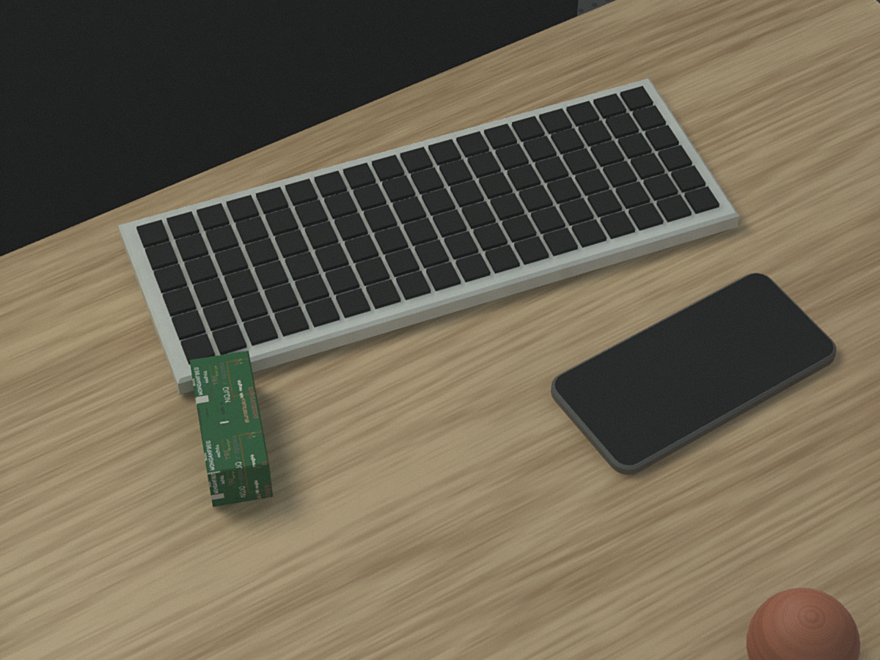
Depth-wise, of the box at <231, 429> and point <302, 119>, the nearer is the box at <231, 429>.
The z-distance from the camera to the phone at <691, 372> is 1084 millimeters.
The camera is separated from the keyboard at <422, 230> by 1140 millimeters.
